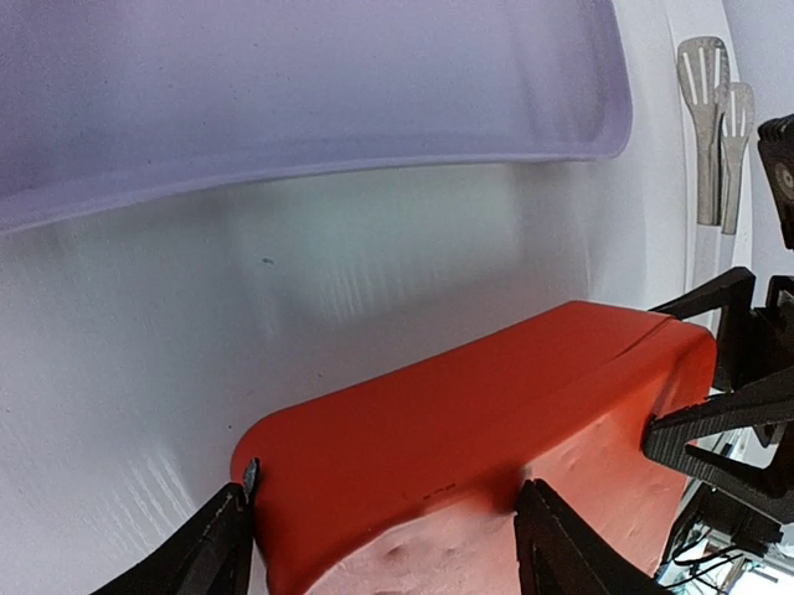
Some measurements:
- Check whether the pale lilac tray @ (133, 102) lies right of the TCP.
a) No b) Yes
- a
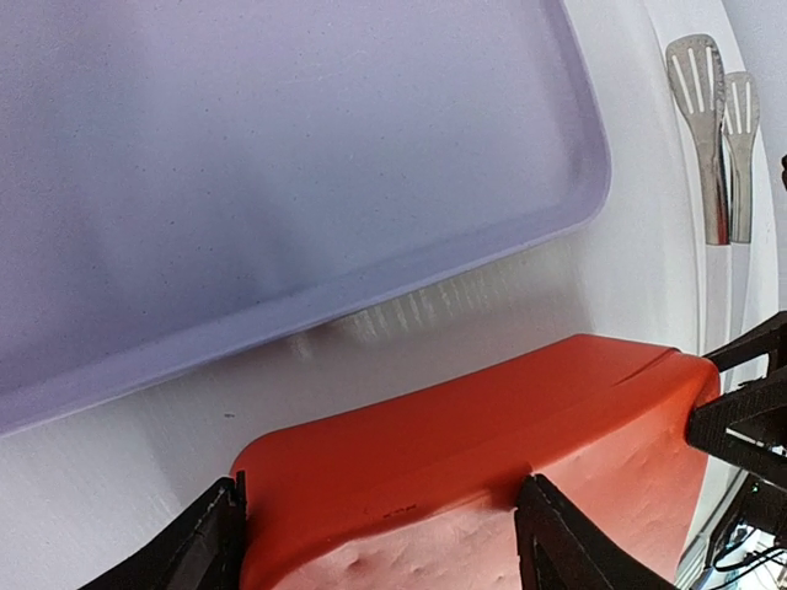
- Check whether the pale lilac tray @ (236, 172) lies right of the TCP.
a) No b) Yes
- a
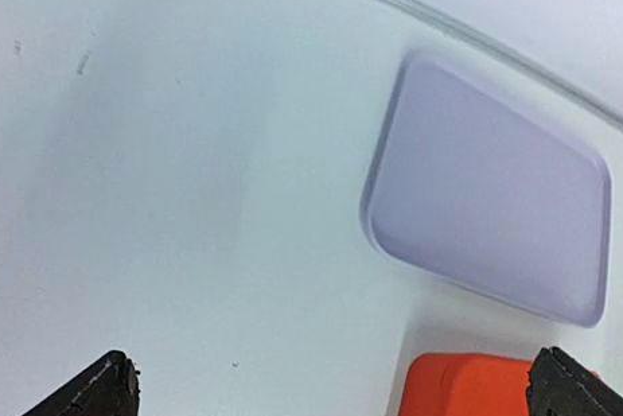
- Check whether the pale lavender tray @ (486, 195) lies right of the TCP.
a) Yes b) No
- a
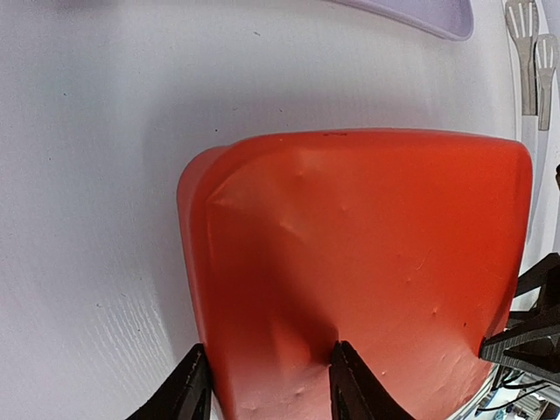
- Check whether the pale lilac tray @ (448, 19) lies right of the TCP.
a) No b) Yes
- b
